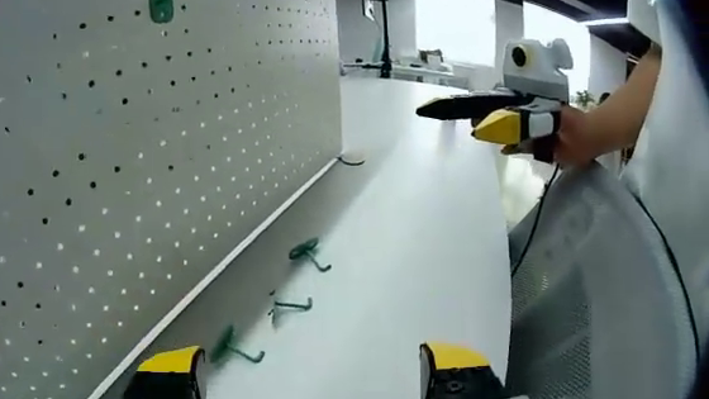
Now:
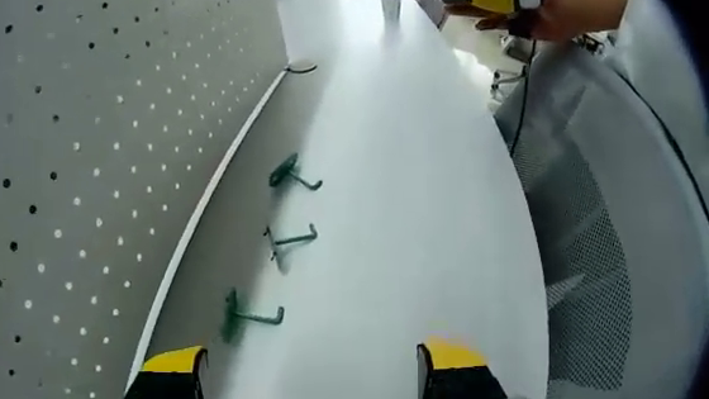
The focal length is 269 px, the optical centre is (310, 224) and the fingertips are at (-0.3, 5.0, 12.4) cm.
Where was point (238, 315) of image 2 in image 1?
[228, 347]
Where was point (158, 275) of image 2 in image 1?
[164, 311]
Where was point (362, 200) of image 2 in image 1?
[360, 289]
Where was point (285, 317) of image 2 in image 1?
[264, 359]
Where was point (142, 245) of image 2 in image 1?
[158, 284]
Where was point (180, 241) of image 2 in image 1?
[190, 291]
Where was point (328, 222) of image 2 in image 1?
[328, 298]
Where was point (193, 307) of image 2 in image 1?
[194, 331]
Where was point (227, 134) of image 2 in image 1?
[264, 209]
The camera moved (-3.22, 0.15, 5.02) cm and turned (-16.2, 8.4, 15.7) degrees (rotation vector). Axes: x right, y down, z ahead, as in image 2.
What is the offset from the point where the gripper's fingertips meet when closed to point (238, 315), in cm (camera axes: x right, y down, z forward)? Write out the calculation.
Same point in image 1: (228, 347)
Lens distortion: too large to triangulate
Depth ≈ 20.1 cm
Right of the camera ≈ -5.7 cm
Down from the camera ≈ 7.3 cm
Offset = (right, down, depth) − fingertips = (-5.7, 7.3, 20.1) − (-0.3, 5.0, 12.4) = (-5.4, 2.3, 7.7) cm
Between the fingers? no
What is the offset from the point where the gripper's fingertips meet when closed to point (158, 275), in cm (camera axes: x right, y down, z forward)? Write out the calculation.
Same point in image 1: (164, 311)
Lens distortion: too large to triangulate
Depth ≈ 21.8 cm
Right of the camera ≈ -14.1 cm
Down from the camera ≈ 4.7 cm
Offset = (right, down, depth) − fingertips = (-14.1, 4.7, 21.8) − (-0.3, 5.0, 12.4) = (-13.8, -0.3, 9.4) cm
Between the fingers? no
